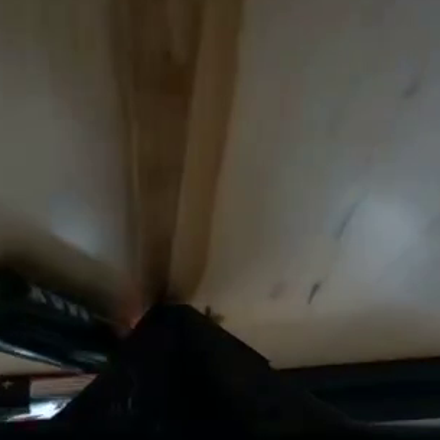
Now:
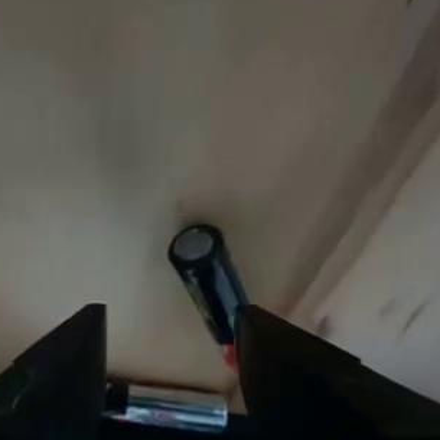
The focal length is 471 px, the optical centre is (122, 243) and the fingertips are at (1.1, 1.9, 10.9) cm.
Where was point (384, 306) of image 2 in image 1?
[273, 290]
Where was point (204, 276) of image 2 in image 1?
[4, 334]
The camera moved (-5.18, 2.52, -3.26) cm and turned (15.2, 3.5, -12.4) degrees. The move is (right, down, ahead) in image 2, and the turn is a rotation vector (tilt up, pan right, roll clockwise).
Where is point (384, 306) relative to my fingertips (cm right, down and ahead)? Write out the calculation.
In image 1: (273, 290)
Lens distortion: small
Corrected for the turn = (273, 290) rotated by (-15.2, -3.5, 12.4) degrees = (223, 451)
Shift in x = 223 - 384 = -161 px
Pixels from centre = 223 - 122 = 101 px
Depth = (focal length * move right - pixels from centre * move ahead) / shift = (471 * (-5.18) - 101 * (-3.26)) / (-161) = (-2439.78 - (-329.26)) / (-161) = -2110.52 / (-161) = 13.1 cm
Right of the camera = (x - centre x) * depth / focal length = (384 - 122) * 13.1 / 471 = 7.3 cm
Down from the camera = (y - centre y) * depth / focal length = (306 - 243) * 13.1 / 471 = 1.8 cm
Offset = (right, down, depth) - fingertips = (7.3, 1.8, 13.1) - (1.1, 1.9, 10.9) = (6.2, -0.1, 2.2) cm
Between the fingers? no
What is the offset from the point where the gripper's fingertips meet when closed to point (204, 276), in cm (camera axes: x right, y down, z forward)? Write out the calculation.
In image 1: (4, 334)
Lens distortion: small
Corrected for the turn = (4, 334) rotated by (-15.2, -3.5, 12.4) degrees = (-72, 441)
Shift in x = -72 - 204 = -276 px
Pixels from centre = -72 - 122 = -194 px
Depth = (focal length * move right - pixels from centre * move ahead) / shift = (471 * (-5.18) - (-194) * (-3.26)) / (-276) = (-2439.78 - 632.44) / (-276) = -3072.22 / (-276) = 11.1 cm
Right of the camera = (x - centre x) * depth / focal length = (204 - 122) * 11.1 / 471 = 1.9 cm
Down from the camera = (y - centre y) * depth / focal length = (276 - 243) * 11.1 / 471 = 0.8 cm
Offset = (right, down, depth) - fingertips = (1.9, 0.8, 11.1) - (1.1, 1.9, 10.9) = (0.8, -1.1, 0.2) cm
Between the fingers? maybe
